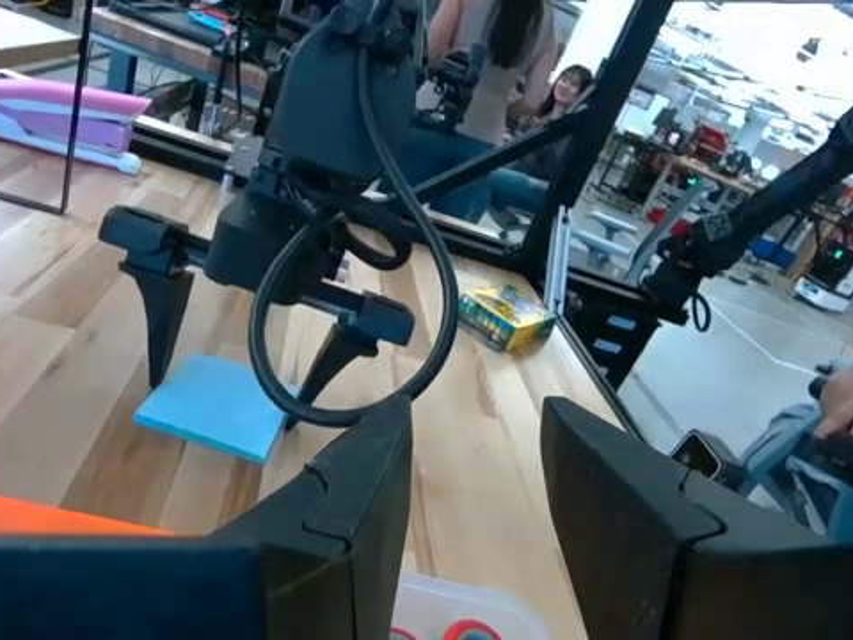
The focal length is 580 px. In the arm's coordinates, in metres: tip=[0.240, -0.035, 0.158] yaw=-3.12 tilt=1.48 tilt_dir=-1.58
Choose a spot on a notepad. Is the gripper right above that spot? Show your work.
Notepad: at (208, 409)
Going straight down, the gripper lands: below the picture
Offset right in the picture ≈ -0.094 m
Offset up in the picture ≈ 0.204 m
Picture right, in the arm's axes = (cos(yaw), sin(yaw)) = (cos(-3.12), sin(-3.12)) = (-1.000, -0.022)
Picture up, in the arm's axes = (-sin(yaw), cos(yaw)) = (0.022, -1.000)
Move = offset right · picture right + offset up · picture up = -0.094 · (-1.000, -0.022) + 0.204 · (0.022, -1.000) = (0.098, -0.202) m
New position = tip + move = (0.240, -0.035) + (0.098, -0.202) = (0.338, -0.237) m
Length of the move = √(0.098² + (-0.202)²) = 0.225 m
Lined up (within 0.02 m)? 0.225 ≥ 0.02, so no
